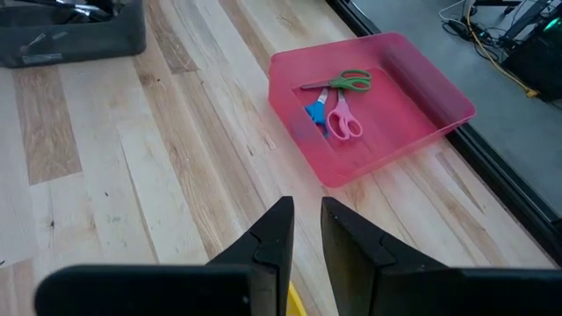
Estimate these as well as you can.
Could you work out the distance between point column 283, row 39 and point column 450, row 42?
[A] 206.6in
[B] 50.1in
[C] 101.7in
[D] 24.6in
C
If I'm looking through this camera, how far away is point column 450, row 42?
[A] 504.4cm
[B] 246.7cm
B
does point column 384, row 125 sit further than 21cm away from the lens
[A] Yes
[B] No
A
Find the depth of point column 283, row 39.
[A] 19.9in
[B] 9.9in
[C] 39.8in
A
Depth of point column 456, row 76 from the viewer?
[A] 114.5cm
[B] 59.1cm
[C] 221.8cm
C
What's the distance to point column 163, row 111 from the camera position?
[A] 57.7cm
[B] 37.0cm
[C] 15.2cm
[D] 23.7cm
B
